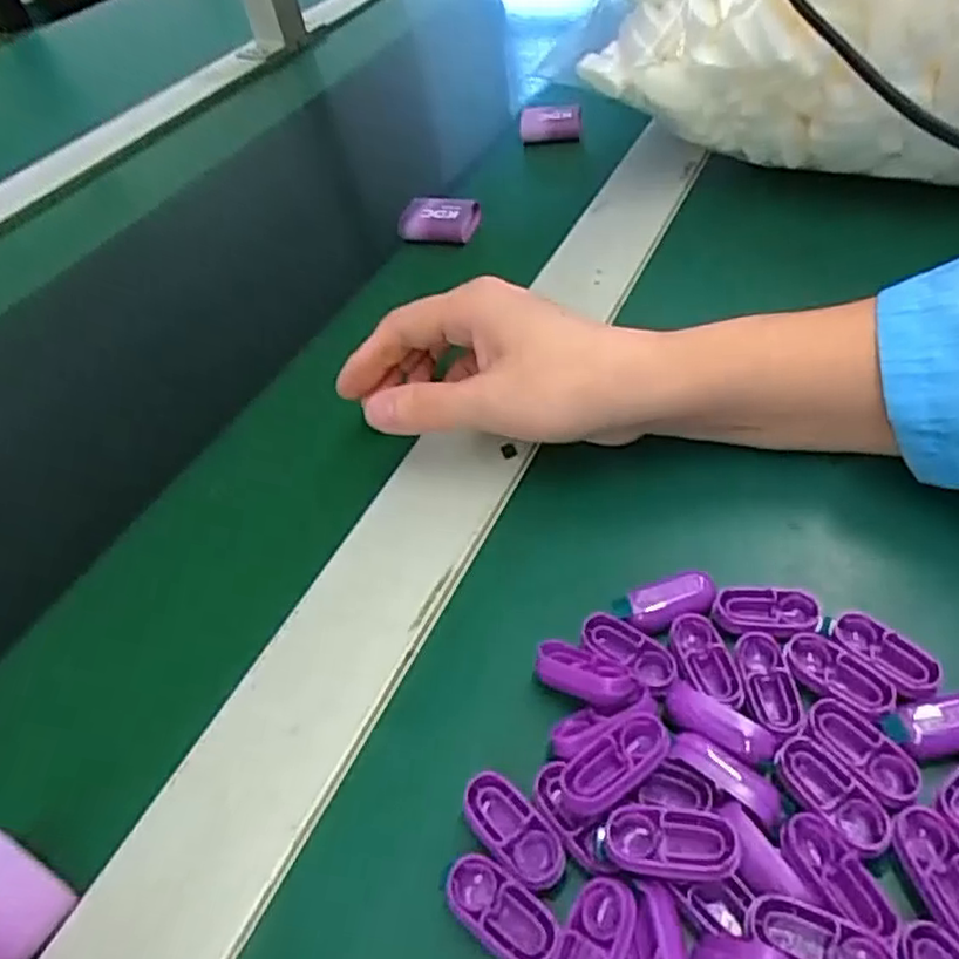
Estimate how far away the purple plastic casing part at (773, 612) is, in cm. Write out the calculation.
Edges: (711, 610), (821, 615)
Real size ≈ 3.7 cm
Apparent size = √((821 - 711)² + (615 - 610)²) = 110 px
Focal length ≈ 780 px
Depth = focal length · real size / apparent size = 780 · 3.7 / 110 = 26.2 cm
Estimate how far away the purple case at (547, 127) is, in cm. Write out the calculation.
Edges: (519, 126), (581, 123)
Real size ≈ 4.5 cm
Apparent size = √((581 - 519)² + (126 - 123)²) = 62 px
Depth = focal length · real size / apparent size = 780 · 4.5 / 62 = 56.6 cm
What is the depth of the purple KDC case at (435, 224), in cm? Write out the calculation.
Edges: (399, 218), (479, 223)
Real size ≈ 4.9 cm
Apparent size = √((479 - 399)² + (223 - 218)²) = 80 px
Depth = focal length · real size / apparent size = 780 · 4.9 / 80 = 47.8 cm
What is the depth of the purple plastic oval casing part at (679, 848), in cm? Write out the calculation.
Edges: (603, 836), (741, 853)
Real size ≈ 3.6 cm
Apparent size = √((741 - 603)² + (853 - 836)²) = 139 px
Depth = focal length · real size / apparent size = 780 · 3.6 / 139 = 20.2 cm
